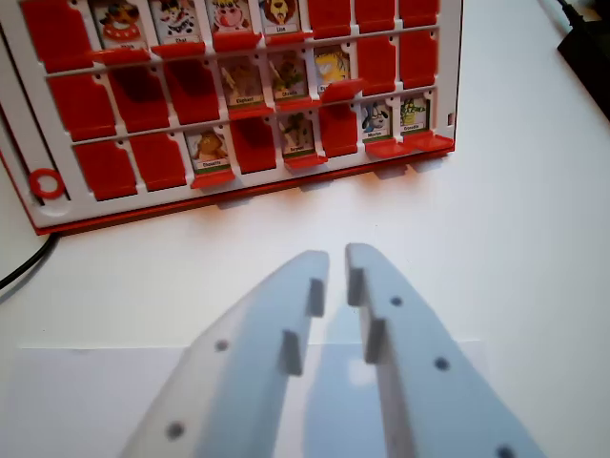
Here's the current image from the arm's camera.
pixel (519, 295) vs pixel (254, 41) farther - pixel (519, 295)
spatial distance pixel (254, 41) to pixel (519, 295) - 0.242 m
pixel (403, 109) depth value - 0.252 m
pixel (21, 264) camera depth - 0.207 m
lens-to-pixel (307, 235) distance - 0.240 m
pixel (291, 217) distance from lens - 0.245 m
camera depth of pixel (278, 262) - 0.231 m
